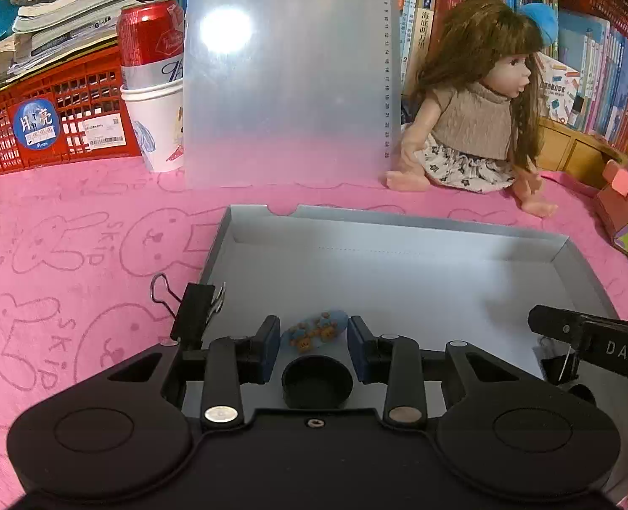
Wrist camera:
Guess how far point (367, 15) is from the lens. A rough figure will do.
260 mm

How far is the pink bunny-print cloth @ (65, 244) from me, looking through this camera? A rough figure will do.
216 mm

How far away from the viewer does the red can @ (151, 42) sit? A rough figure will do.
203 mm

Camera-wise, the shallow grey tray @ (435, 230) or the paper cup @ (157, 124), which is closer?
the shallow grey tray

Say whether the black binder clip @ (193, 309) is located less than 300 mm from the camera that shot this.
yep

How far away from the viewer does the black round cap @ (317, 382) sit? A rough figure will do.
146 mm

